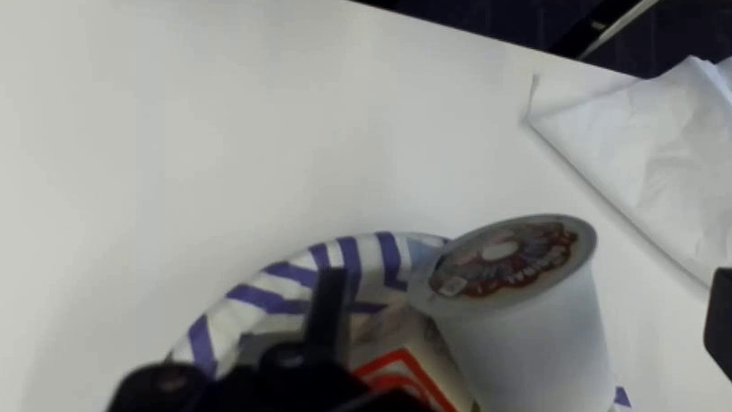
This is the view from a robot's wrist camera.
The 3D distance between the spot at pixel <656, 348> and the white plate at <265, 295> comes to 154 mm.
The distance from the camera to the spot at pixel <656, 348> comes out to 248 mm.
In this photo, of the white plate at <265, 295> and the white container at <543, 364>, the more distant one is the white plate.
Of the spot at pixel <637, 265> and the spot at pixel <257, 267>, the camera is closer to the spot at pixel <257, 267>.
